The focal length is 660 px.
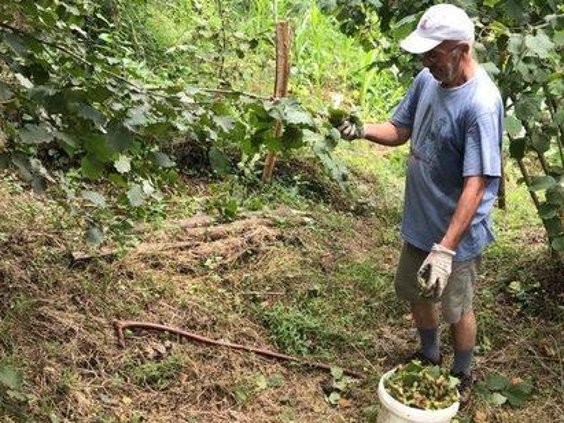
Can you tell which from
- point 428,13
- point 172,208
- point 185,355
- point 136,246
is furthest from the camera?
point 172,208

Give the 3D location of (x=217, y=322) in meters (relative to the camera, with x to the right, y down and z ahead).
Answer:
(-0.33, 0.57, 3.45)

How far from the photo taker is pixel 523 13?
130 inches

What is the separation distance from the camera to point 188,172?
16.9 ft

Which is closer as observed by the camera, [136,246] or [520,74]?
[520,74]

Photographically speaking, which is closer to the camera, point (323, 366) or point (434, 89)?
point (434, 89)

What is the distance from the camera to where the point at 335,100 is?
12.0ft

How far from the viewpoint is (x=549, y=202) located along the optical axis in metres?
3.25

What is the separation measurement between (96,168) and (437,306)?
5.74 feet

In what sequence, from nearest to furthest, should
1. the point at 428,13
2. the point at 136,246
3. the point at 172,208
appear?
the point at 428,13
the point at 136,246
the point at 172,208

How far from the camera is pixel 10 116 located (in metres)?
4.16

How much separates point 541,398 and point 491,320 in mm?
655

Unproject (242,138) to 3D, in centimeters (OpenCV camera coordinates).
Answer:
(-14, -26, 231)

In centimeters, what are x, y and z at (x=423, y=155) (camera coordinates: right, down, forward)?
(62, -24, 284)

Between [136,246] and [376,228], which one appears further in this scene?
[376,228]

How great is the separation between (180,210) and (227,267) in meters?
0.75

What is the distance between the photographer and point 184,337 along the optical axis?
3.28m

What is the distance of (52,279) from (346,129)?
5.20 ft

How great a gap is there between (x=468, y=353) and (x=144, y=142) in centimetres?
183

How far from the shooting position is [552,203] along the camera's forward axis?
325 cm

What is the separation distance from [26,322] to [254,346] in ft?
3.50

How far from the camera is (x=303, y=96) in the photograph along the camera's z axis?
22.8 feet

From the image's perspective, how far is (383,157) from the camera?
6.78 meters
